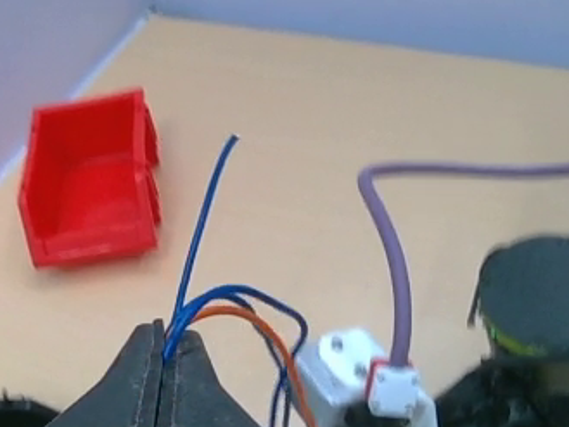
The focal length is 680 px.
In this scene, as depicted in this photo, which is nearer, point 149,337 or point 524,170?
point 149,337

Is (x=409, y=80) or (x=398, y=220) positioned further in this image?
(x=409, y=80)

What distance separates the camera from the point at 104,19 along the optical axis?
2.854 feet

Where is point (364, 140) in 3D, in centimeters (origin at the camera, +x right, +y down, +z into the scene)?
(8.1, -7.4, 73.0)

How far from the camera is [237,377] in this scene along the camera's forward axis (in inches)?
21.47

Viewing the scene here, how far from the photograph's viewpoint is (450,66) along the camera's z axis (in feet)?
2.64

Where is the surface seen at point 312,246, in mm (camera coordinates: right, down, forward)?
(24, 31, 636)

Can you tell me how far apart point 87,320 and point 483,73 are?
0.51m

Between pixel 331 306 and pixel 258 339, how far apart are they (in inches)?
2.72

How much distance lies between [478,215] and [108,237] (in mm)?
340

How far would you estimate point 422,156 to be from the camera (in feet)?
2.32

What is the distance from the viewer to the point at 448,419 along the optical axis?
0.35 metres

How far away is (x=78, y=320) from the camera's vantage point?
59.6 centimetres

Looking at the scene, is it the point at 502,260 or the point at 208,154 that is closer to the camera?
the point at 502,260

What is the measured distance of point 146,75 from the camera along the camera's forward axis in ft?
2.80

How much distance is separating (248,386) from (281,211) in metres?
0.19

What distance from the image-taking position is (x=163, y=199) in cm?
69.6

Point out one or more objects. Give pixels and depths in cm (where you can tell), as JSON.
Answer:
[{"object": "lavender cord", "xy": [384, 230]}, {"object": "red bin", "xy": [89, 178], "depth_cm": 72.4}]
